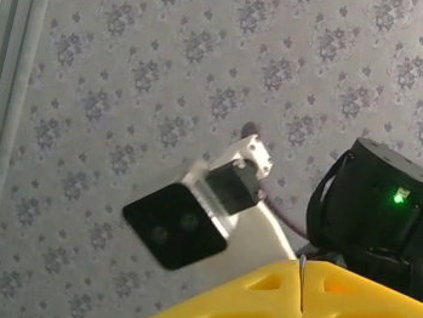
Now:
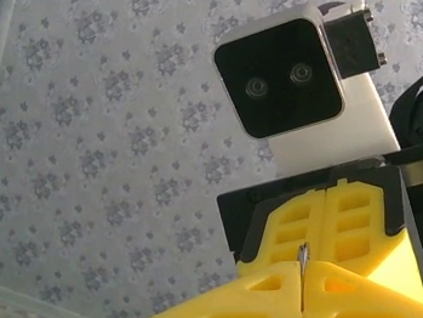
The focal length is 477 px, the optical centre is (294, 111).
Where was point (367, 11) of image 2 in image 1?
moved
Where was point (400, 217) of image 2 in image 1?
moved
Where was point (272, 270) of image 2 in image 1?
on the gripper
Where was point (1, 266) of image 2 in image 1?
out of view
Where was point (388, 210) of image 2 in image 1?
moved
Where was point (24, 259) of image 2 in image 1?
out of view
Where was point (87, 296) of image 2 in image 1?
out of view
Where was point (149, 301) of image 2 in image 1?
out of view
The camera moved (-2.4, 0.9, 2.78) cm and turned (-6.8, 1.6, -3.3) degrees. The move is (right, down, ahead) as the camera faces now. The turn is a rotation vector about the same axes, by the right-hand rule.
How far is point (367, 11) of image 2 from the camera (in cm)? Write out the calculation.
Match in image 1: it moved, so can't triangulate
Depth ~ 17.9 cm
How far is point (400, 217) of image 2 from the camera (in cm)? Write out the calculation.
Match in image 1: it moved, so can't triangulate
Depth ~ 13.3 cm
